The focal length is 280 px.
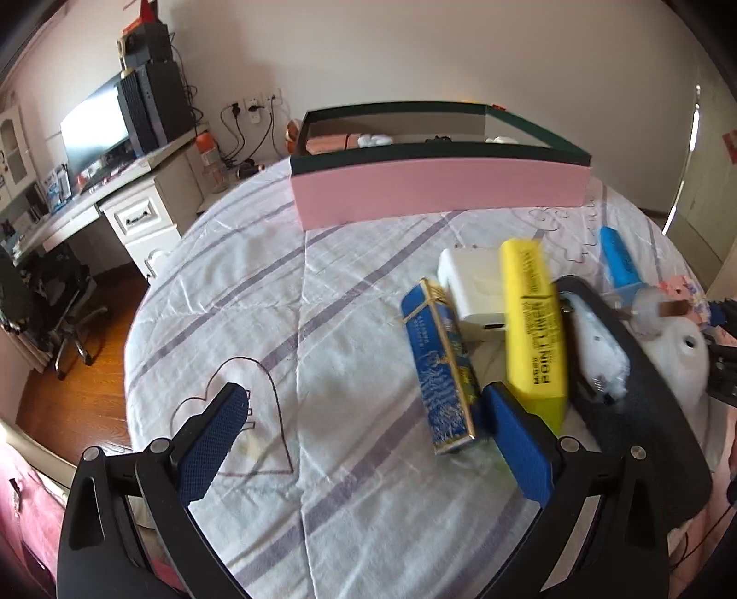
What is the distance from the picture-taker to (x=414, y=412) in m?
0.111

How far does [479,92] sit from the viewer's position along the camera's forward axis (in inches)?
39.35

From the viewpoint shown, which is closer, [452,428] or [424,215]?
[452,428]

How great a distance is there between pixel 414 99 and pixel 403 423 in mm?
1371

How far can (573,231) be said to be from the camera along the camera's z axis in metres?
0.189

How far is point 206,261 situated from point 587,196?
39.2cm

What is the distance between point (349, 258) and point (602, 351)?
0.508ft

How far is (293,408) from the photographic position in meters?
0.116

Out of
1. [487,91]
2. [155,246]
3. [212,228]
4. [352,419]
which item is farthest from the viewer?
[487,91]

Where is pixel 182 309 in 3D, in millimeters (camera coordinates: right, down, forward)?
(-122, 4, 165)

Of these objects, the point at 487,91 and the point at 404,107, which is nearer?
the point at 404,107

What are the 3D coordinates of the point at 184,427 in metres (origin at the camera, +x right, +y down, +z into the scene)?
(-0.057, 0.040, 0.072)

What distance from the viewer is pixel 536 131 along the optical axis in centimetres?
25.0

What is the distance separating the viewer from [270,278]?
0.177 m

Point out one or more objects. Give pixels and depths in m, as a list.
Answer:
- pink box (441, 194): 0.205 m

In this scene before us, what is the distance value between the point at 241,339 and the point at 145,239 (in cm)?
102.4

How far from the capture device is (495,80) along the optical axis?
94.2cm

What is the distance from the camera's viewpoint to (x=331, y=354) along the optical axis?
5.28 inches
